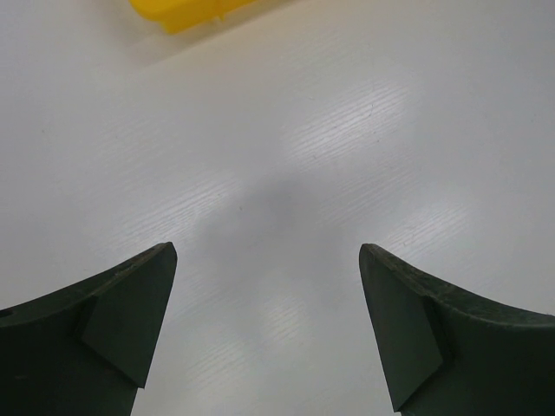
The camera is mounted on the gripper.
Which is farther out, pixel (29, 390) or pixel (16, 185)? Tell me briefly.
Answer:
Checking pixel (29, 390) against pixel (16, 185), the farther from the camera turns out to be pixel (16, 185).
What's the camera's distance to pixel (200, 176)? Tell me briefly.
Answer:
Along the camera's viewing axis, pixel (200, 176) is 30.0 centimetres out.
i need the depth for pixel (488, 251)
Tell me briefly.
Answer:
Pixel (488, 251) is at a depth of 32.9 centimetres.
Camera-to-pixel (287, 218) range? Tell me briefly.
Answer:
The depth of pixel (287, 218) is 30.9 centimetres.
